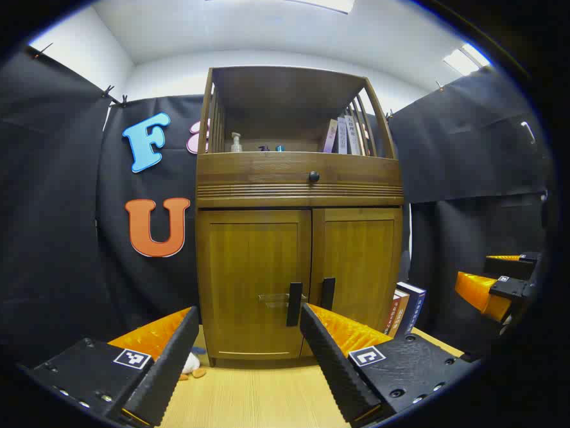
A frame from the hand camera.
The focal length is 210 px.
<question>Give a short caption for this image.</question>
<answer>Gripper facing a wooden cabinet</answer>
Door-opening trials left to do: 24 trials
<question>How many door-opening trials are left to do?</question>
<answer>There are 24 trials left to do.</answer>
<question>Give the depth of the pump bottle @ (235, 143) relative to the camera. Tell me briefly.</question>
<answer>Somewhere near 74.2cm.</answer>
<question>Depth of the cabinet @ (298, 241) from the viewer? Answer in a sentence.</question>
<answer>The camera is 46.6cm from the cabinet @ (298, 241).</answer>
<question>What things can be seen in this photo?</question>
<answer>There is a wooden cabinet with a pump bottle and binders on its shelf, large decorative letters on a dark curtain, some books, and gripper fingers.</answer>
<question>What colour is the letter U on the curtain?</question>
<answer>The letter U is orange.</answer>
